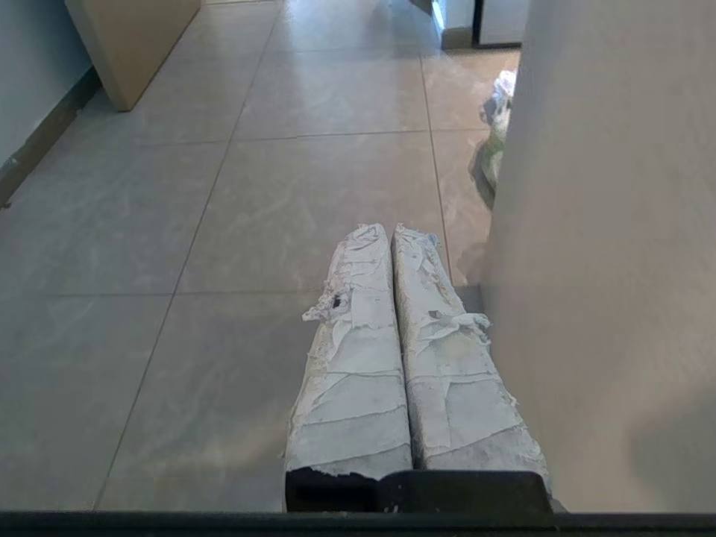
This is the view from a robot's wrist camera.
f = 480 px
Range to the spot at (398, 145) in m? 1.39
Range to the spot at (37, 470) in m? 0.79
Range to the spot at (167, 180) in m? 1.34
